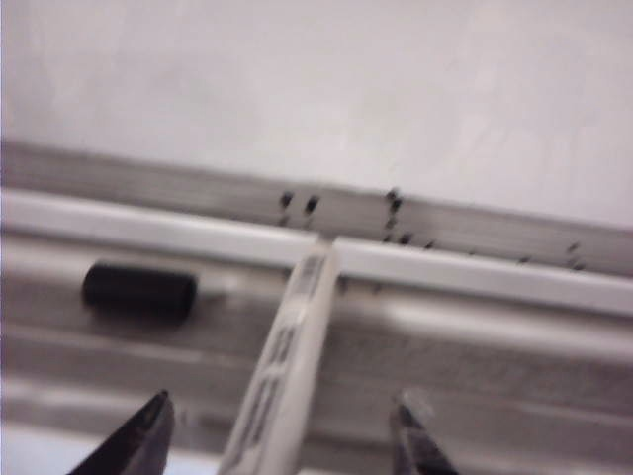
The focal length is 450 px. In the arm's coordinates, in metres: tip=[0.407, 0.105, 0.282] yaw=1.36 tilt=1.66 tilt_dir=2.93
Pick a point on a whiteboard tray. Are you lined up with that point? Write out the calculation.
Whiteboard tray: at (514, 328)
Spot straight below the gripper: (280, 411)
Error right in the image ≈ 0.074 m
Error up in the image ≈ 0.059 m
Image right, in the arm's axes = (cos(yaw), sin(yaw)) = (cos(1.36), sin(1.36)) = (0.209, 0.978)
Image up, in the arm's axes = (-sin(yaw), cos(yaw)) = (-0.978, 0.209)
Move = error right × image right + error up × image up = 0.074 × (0.209, 0.978) + 0.059 × (-0.978, 0.209) = (-0.042, 0.085) m
Target = tip + move = (0.407, 0.105) + (-0.042, 0.085) = (0.365, 0.190) m
Length of the move = √((-0.042)² + 0.085²) = 0.095 m
Lined up (within 0.02 m)? 0.095 ≥ 0.02, so no
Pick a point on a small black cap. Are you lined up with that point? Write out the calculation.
Small black cap: at (139, 289)
Spot straight below the gripper: (280, 411)
Error right in the image ≈ -0.051 m
Error up in the image ≈ 0.051 m
Image right, in the arm's axes = (cos(yaw), sin(yaw)) = (cos(1.36), sin(1.36)) = (0.209, 0.978)
Image up, in the arm's axes = (-sin(yaw), cos(yaw)) = (-0.978, 0.209)
Move = error right × image right + error up × image up = -0.051 × (0.209, 0.978) + 0.051 × (-0.978, 0.209) = (-0.061, -0.039) m
Target = tip + move = (0.407, 0.105) + (-0.061, -0.039) = (0.346, 0.066) m
Length of the move = √((-0.061)² + (-0.039)²) = 0.072 m
Lined up (within 0.02 m)? 0.072 ≥ 0.02, so no
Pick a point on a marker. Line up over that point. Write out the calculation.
Marker: at (288, 367)
Spot straight below the gripper: (280, 411)
Error right in the image ≈ 0.000 m
Error up in the image ≈ 0.012 m
Image right, in the arm's axes = (cos(yaw), sin(yaw)) = (cos(1.36), sin(1.36)) = (0.209, 0.978)
Image up, in the arm's axes = (-sin(yaw), cos(yaw)) = (-0.978, 0.209)
Move = error right × image right + error up × image up = 0.000 × (0.209, 0.978) + 0.012 × (-0.978, 0.209) = (-0.012, 0.003) m
Target = tip + move = (0.407, 0.105) + (-0.012, 0.003) = (0.395, 0.108) m
Length of the move = √((-0.012)² + 0.003²) = 0.012 m
Lined up already (within 0.02 m)? 0.012 < 0.02, so yes
